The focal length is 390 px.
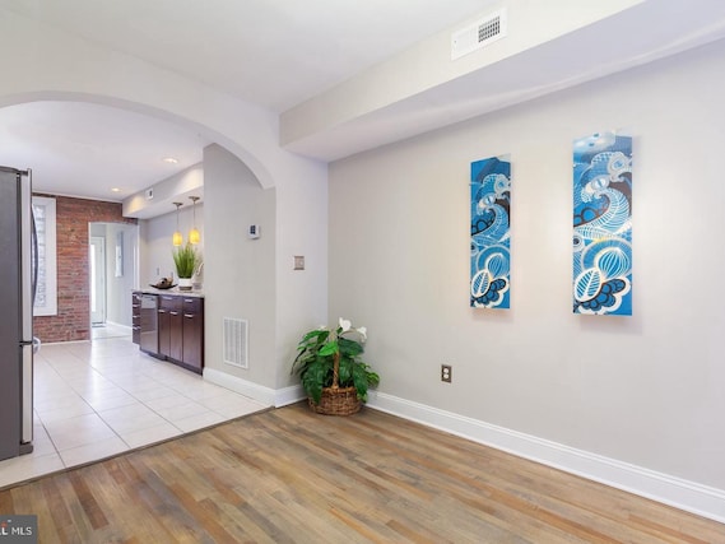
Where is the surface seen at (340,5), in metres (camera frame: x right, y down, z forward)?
(-0.12, -1.44, 2.11)

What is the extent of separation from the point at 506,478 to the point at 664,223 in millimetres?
1670

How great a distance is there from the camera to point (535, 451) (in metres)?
2.52

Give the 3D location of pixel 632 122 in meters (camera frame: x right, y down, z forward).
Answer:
(1.50, -0.83, 2.19)

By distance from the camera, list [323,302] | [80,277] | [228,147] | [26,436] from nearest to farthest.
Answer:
1. [26,436]
2. [228,147]
3. [323,302]
4. [80,277]

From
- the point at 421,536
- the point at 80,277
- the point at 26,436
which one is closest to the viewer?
the point at 421,536

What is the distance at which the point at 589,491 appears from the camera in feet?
7.13

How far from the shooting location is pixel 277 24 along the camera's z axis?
2266mm

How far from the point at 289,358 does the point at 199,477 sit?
1408mm

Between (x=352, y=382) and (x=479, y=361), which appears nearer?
(x=479, y=361)

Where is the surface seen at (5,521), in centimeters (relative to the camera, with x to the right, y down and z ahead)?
(-171, 119, 183)

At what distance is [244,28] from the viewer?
2294 mm

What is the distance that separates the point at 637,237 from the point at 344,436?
7.50 feet

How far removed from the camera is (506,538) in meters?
1.79

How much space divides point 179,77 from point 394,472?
3.09 meters

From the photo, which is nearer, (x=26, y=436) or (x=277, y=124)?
(x=26, y=436)

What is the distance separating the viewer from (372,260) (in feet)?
11.5

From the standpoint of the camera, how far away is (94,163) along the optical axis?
16.7ft

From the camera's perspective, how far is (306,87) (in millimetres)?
3015

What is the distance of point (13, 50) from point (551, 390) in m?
3.73

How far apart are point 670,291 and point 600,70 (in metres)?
1.27

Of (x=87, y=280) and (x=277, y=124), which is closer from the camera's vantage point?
(x=277, y=124)

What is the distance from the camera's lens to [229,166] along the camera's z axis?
4072 millimetres
